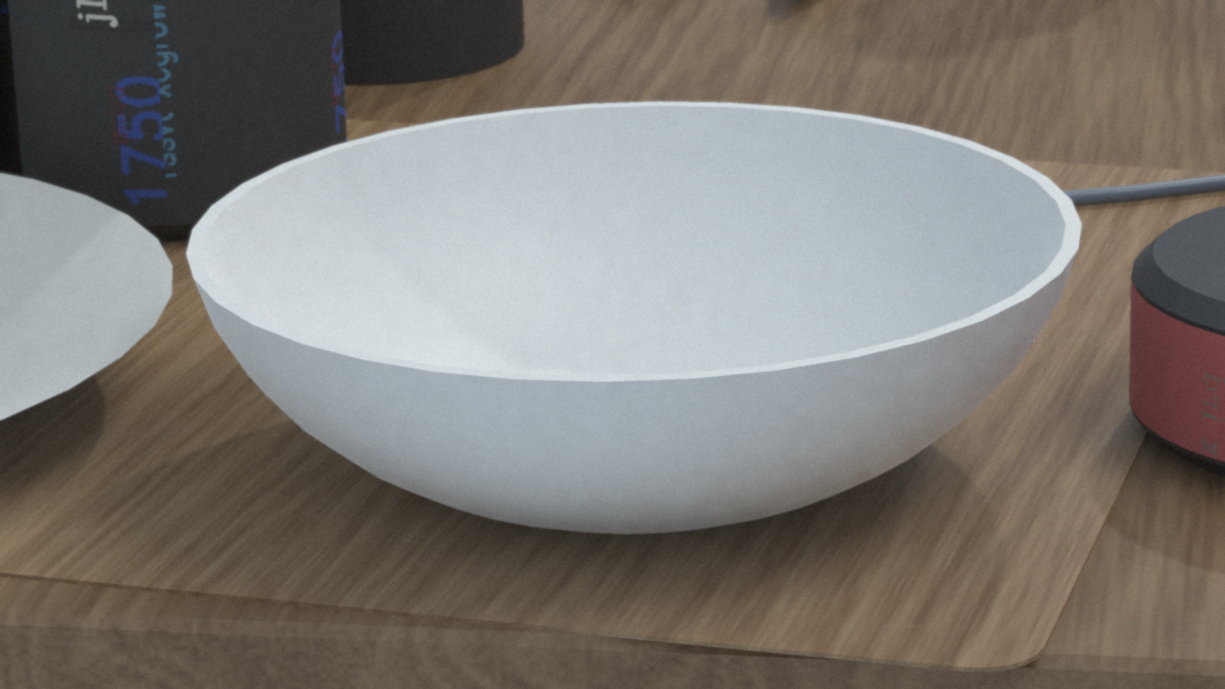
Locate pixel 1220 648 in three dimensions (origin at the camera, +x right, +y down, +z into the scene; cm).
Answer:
(10.5, 5.2, 67.2)

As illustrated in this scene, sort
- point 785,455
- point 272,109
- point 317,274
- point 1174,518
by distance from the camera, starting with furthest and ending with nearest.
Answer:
point 272,109 > point 317,274 > point 1174,518 > point 785,455

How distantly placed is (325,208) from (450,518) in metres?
0.09

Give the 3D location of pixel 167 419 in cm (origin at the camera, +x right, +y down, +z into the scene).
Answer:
(-9.0, 1.5, 78.9)

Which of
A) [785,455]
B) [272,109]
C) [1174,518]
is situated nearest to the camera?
[785,455]

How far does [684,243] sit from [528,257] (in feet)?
0.11

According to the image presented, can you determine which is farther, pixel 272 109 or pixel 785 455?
pixel 272 109

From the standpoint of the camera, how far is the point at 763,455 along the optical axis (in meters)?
0.68

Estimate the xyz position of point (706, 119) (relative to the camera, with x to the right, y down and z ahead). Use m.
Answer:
(0.020, -0.047, 0.820)

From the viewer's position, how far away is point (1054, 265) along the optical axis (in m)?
0.72

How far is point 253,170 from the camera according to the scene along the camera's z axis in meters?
0.89

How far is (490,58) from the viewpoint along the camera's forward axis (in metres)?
1.03

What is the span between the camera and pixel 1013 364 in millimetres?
716

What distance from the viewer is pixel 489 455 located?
68.2 centimetres

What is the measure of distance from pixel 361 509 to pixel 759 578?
3.28 inches

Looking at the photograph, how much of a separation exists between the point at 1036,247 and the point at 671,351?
0.09m

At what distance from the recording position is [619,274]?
81.4 centimetres

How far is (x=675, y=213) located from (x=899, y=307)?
58 mm

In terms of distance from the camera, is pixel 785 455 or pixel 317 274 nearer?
pixel 785 455

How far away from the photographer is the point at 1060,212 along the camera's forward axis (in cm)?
74.5

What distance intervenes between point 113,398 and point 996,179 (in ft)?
0.61

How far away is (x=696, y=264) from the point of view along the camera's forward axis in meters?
0.81
